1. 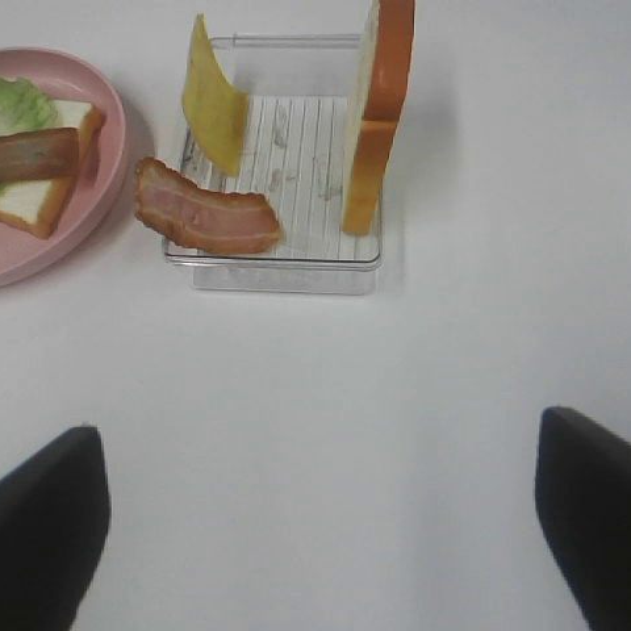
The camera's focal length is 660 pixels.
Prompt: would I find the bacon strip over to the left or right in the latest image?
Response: Left

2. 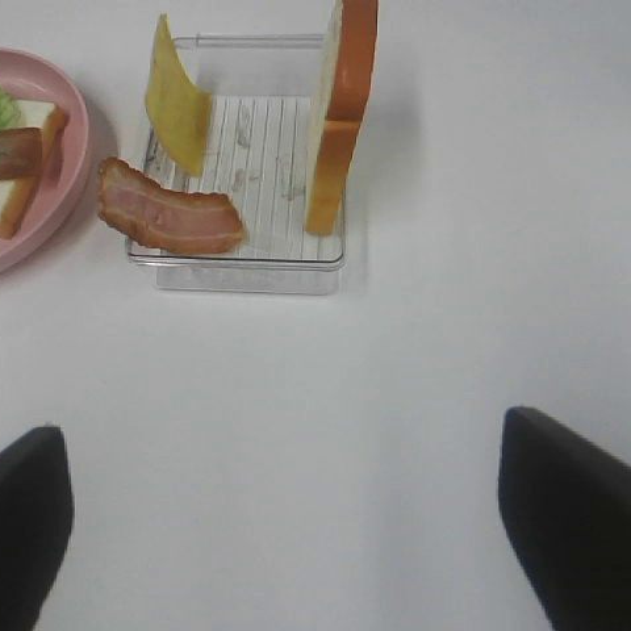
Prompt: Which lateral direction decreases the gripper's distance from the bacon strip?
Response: Left

